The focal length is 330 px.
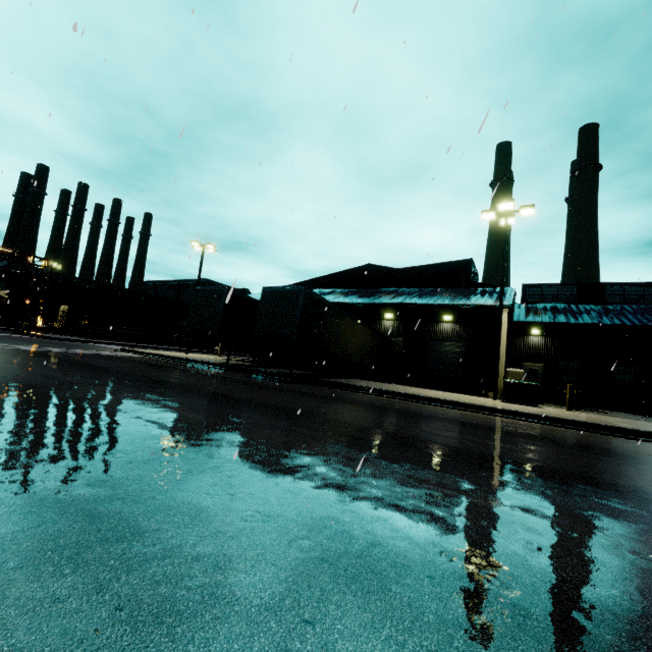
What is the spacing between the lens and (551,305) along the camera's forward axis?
2795cm

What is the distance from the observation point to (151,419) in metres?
5.52

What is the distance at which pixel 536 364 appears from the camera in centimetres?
2833

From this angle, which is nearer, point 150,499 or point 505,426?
point 150,499

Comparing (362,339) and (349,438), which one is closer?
(349,438)

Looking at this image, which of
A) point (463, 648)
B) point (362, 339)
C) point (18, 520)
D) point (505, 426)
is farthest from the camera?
point (362, 339)

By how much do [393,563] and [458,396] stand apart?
48.2 feet

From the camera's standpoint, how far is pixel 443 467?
473 cm

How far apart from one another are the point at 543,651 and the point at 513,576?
655mm

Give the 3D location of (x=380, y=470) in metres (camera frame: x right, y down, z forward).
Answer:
(0.71, 1.89, 4.27)

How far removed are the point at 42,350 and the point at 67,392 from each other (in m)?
13.9

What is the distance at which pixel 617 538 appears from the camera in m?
3.09

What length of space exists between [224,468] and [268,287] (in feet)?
44.2

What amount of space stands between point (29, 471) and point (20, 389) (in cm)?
504

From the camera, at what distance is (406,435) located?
6.63m

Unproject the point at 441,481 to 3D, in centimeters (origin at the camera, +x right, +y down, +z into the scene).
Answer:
(146, 196, 411)

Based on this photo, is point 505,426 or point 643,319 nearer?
point 505,426

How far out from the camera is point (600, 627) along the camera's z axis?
75.1 inches

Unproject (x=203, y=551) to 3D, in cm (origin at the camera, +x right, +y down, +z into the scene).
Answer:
(-82, 150, 217)

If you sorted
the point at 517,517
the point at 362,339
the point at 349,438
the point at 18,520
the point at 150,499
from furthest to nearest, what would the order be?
the point at 362,339 → the point at 349,438 → the point at 517,517 → the point at 150,499 → the point at 18,520

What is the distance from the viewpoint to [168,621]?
5.25ft

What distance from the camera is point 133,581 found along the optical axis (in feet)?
6.03

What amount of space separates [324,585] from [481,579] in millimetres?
1106
